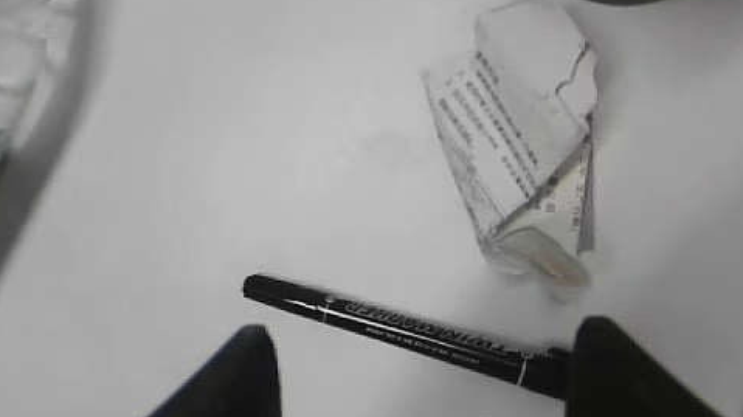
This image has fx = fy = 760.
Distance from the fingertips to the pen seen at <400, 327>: 11 cm.
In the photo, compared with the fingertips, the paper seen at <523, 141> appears higher.
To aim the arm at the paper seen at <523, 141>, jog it 3 cm right and 1 cm up.
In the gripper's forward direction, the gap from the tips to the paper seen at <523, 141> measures 10 cm.
